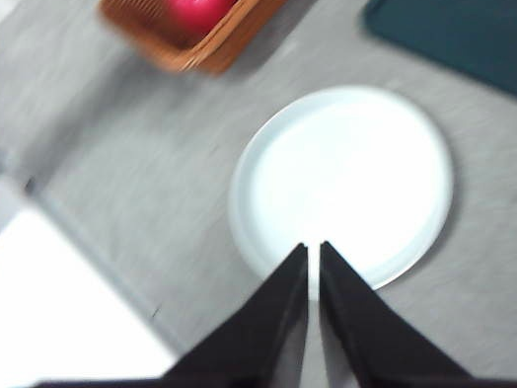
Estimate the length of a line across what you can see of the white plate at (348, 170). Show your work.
Actual size ≈ 18.9 cm
Opposite edges: (229, 209), (451, 171)
Size in pixels = √((451 - 229)² + (209 - 171)²) = 225 px
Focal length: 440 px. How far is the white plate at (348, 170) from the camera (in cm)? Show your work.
Depth = focal length × actual size / size in pixels = 440 × 18.9 / 225 = 37.0 cm
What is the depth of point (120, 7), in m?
0.527
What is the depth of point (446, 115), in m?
0.384
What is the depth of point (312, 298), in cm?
35.0
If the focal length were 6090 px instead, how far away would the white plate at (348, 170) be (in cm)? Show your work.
Depth = focal length × actual size / size in pixels = 6090 × 18.9 / 225 = 511.6 cm
